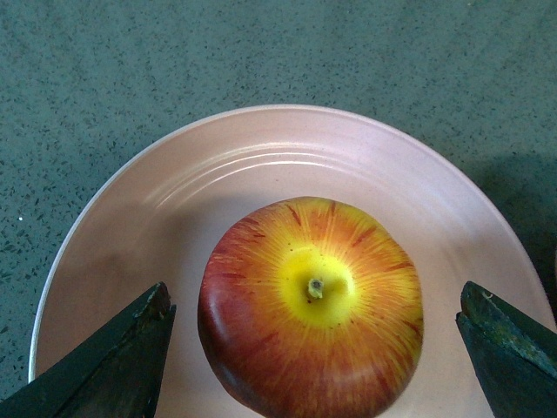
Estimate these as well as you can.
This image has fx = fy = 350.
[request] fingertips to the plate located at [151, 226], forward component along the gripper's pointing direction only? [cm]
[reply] About 5.3 centimetres.
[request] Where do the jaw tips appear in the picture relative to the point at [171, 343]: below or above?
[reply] Above.
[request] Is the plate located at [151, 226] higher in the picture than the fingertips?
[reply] Yes.
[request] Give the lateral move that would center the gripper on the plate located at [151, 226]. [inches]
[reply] Left 2.6 inches.
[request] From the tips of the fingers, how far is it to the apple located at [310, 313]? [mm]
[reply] About 14 millimetres.
